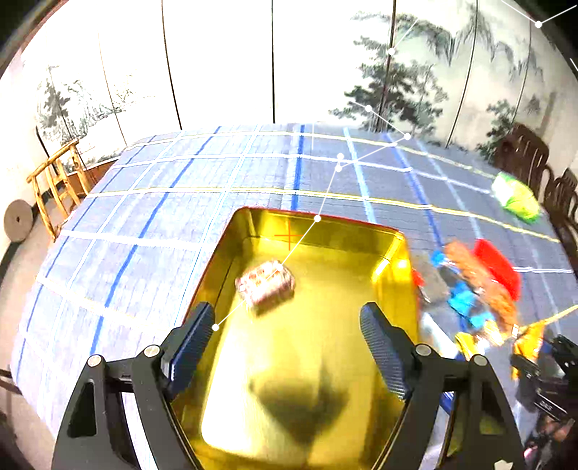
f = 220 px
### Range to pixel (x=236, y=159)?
37.5 cm.

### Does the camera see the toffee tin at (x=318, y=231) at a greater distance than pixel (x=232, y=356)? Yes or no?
Yes.

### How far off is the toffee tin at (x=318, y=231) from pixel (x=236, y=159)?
23.7 cm.

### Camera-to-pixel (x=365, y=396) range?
15.0 cm.

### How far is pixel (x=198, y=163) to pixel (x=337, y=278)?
32.7 cm.

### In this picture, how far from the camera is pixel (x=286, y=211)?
21.8 cm.

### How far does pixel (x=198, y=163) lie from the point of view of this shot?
37.4 cm.

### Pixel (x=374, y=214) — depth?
28.7 cm.

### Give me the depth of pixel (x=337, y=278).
22.5 cm.

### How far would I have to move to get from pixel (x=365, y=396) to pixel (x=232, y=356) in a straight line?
12.2 cm.

